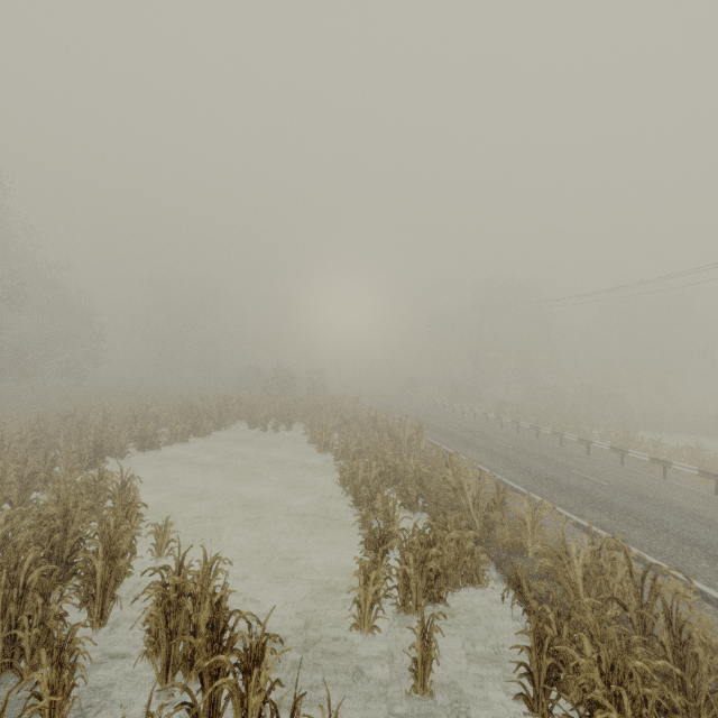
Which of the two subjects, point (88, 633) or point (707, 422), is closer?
point (88, 633)

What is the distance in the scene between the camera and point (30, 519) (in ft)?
23.1

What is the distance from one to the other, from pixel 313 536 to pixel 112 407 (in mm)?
24241

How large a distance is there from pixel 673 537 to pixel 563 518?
8.40ft

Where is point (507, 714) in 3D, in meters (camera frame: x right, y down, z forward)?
(2.19, 5.23, 5.29)

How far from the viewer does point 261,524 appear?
1158 centimetres

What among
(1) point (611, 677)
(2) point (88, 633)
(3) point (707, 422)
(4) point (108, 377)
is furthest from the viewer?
(4) point (108, 377)

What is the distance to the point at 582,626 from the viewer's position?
527cm

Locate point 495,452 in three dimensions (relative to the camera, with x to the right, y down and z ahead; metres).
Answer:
(6.97, 4.79, 18.36)

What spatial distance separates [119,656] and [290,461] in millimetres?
12919

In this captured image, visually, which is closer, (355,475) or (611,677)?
(611,677)

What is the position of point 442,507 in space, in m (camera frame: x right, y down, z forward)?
(2.68, 4.76, 11.51)

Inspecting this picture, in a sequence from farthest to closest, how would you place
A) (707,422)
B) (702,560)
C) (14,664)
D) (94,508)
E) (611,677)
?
(707,422) > (94,508) > (702,560) > (14,664) > (611,677)

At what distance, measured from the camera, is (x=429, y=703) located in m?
5.39

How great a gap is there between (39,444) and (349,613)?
1617 centimetres

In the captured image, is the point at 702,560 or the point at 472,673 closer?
the point at 472,673

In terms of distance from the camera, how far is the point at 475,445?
1978 cm

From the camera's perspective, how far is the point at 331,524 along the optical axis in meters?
11.8

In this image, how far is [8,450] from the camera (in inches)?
511

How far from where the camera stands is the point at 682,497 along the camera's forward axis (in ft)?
42.1
